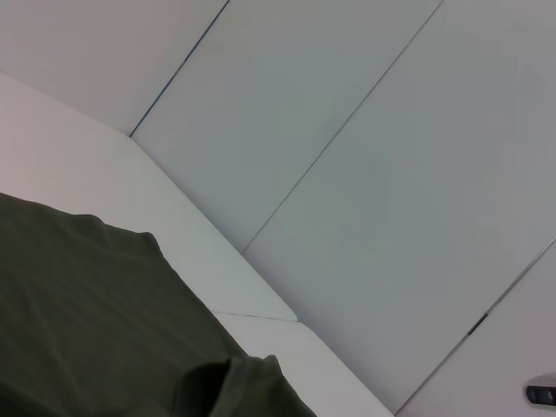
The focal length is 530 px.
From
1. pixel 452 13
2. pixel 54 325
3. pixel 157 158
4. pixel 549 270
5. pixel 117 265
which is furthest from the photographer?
pixel 157 158

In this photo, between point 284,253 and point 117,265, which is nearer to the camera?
point 117,265

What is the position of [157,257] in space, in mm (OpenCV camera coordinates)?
(-144, 57, 665)

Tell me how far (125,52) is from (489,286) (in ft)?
2.584

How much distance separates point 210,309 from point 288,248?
0.342 metres

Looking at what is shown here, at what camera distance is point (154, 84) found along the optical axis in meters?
1.140

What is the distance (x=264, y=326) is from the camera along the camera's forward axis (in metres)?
0.746

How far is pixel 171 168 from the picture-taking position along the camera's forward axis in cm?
112.7

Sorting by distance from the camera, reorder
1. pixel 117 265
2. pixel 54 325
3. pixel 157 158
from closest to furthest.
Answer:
pixel 54 325, pixel 117 265, pixel 157 158

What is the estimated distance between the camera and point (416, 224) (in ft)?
2.919

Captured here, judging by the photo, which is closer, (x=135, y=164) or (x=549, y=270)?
(x=549, y=270)

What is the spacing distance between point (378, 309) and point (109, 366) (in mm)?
569

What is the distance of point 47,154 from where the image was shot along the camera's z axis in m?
0.729

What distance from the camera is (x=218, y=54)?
112.4cm

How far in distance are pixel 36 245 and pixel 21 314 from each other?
0.115m

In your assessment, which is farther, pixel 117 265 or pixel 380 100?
pixel 380 100

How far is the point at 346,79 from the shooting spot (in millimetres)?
994

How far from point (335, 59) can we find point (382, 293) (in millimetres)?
448

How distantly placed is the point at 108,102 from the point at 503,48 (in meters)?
0.748

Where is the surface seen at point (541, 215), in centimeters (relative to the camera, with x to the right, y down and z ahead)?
(40.9, 0.6, 81.2)

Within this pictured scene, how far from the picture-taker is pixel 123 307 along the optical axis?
1.650 feet

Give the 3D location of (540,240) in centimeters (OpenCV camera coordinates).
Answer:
(40.5, 4.2, 80.7)

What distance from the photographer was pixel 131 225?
2.344ft
